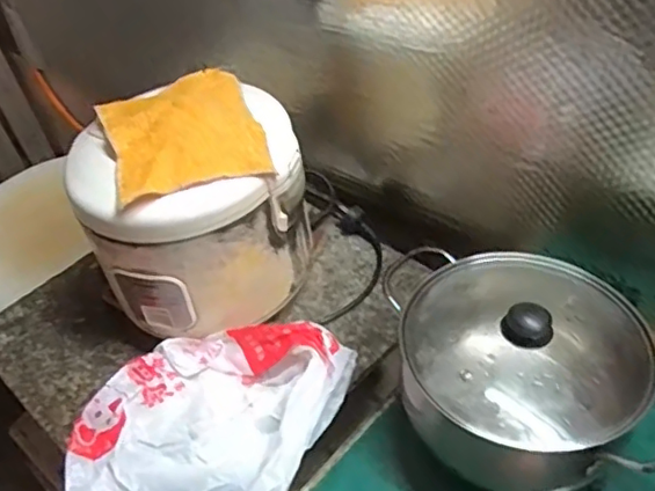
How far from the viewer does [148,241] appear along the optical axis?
0.68m

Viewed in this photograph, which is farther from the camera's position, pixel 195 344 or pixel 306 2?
pixel 306 2

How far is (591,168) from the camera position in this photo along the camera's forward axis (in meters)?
0.69

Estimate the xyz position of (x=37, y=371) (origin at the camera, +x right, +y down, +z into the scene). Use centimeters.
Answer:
(-36.4, 15.8, 82.1)

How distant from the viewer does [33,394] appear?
0.80m

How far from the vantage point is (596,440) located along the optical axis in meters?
0.53

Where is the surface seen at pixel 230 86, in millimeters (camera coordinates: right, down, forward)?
(-113, -185, 764)

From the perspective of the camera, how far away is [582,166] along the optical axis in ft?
2.30

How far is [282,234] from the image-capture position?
747mm

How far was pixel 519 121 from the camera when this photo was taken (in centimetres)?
71.7

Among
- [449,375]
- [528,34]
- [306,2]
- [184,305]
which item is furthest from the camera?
[306,2]

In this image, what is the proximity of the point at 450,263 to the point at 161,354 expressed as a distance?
0.35 m

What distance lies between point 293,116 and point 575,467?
654 millimetres

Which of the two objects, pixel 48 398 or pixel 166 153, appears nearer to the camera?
pixel 166 153

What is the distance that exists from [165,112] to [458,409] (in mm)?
426

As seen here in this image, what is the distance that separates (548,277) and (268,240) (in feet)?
0.97

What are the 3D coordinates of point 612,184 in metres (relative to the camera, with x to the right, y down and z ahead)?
(0.294, -0.063, 0.688)

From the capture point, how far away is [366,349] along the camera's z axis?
2.577 ft

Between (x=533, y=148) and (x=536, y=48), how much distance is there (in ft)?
0.38

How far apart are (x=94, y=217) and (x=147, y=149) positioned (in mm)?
88

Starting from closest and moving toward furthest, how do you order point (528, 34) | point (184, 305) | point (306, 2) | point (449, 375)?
point (449, 375) → point (528, 34) → point (184, 305) → point (306, 2)

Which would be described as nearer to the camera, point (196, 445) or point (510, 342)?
point (510, 342)

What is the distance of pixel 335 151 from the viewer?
1.04m
